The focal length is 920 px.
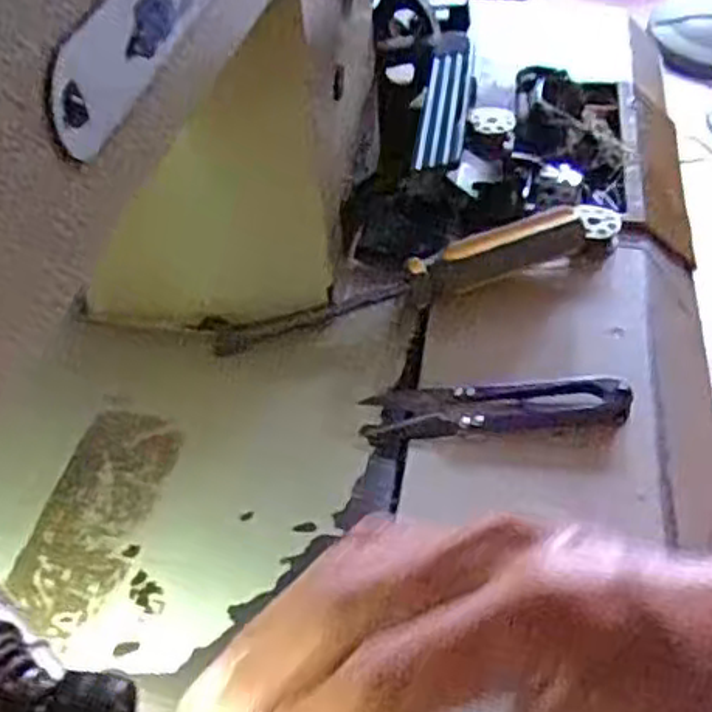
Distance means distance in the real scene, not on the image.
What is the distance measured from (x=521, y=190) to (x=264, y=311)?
13.6cm

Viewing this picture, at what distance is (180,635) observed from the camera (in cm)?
28.5

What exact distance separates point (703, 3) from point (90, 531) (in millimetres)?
2748

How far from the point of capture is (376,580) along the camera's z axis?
0.22 m

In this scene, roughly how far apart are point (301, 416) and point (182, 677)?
115 millimetres

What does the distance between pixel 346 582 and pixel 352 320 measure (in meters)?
0.18

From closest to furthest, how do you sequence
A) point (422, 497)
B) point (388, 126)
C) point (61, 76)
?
1. point (61, 76)
2. point (422, 497)
3. point (388, 126)

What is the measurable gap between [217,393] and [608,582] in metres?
0.20

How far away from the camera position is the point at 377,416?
35.2cm

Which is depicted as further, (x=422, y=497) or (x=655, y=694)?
(x=422, y=497)

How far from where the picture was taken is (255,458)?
0.34 m

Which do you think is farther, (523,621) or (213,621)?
(213,621)

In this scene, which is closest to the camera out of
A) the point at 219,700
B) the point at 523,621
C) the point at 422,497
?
the point at 523,621

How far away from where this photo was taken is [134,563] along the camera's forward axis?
0.30 metres

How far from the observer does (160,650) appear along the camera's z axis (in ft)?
0.92

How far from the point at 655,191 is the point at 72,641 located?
1.154 feet

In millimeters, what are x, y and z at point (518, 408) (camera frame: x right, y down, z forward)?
(62, 20, 350)

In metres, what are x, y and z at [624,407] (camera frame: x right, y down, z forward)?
(0.102, 0.020, 0.346)

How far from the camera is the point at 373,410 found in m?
0.35

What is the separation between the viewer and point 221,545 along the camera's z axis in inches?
12.27

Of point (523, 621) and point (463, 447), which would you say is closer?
point (523, 621)

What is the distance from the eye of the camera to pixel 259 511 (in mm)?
322

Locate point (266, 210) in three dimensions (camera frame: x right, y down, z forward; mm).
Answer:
(-38, -62, 397)
